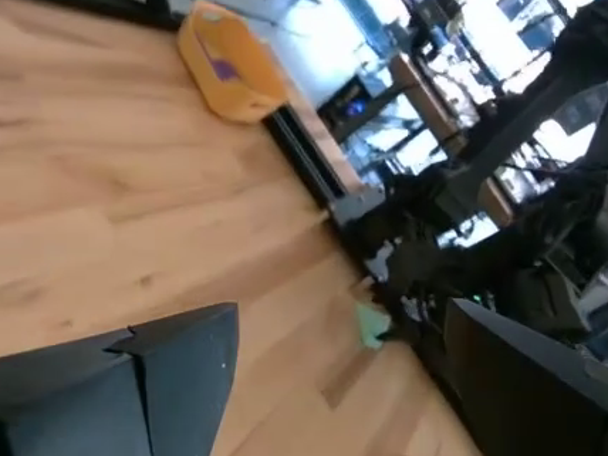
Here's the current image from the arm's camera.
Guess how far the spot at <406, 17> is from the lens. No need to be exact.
412 cm
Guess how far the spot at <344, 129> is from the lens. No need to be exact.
212 cm
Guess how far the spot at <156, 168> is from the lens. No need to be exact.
45 cm
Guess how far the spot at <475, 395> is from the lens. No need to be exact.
9 cm
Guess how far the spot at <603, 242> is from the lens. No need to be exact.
40 cm
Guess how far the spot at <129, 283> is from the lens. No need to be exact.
35 cm
